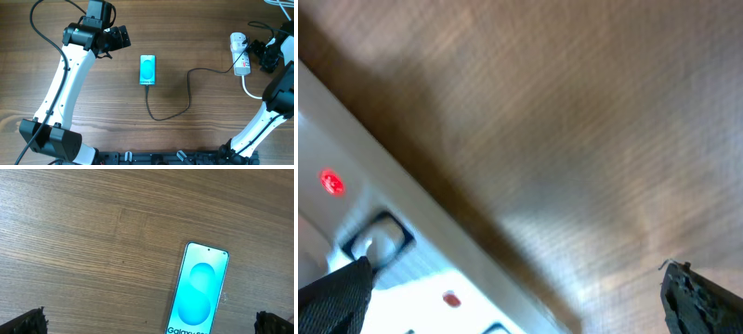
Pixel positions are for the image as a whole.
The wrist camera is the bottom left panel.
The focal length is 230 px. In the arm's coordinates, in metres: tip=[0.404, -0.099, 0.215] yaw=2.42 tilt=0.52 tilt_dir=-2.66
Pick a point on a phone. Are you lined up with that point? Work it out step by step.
Phone: pixel (197, 292)
Going straight down, the gripper lands at: (122, 271)
Offset right in the image: about 0.111 m
Offset up in the image: about -0.033 m
Image right, in the arm's axes = (cos(yaw), sin(yaw)) = (cos(2.42), sin(2.42)) = (-0.751, 0.661)
Image up, in the arm's axes = (-sin(yaw), cos(yaw)) = (-0.661, -0.751)
Move = offset right * image right + offset up * image up = 0.111 * (-0.751, 0.661) + (-0.033) * (-0.661, -0.751) = (-0.062, 0.098) m
Goal = tip + move = (0.404, -0.099) + (-0.062, 0.098) = (0.342, -0.001) m
Distance to move = sqrt((-0.062)^2 + 0.098^2) = 0.116 m
Lined up (within 0.02 m)? 0.116 >= 0.02, so no
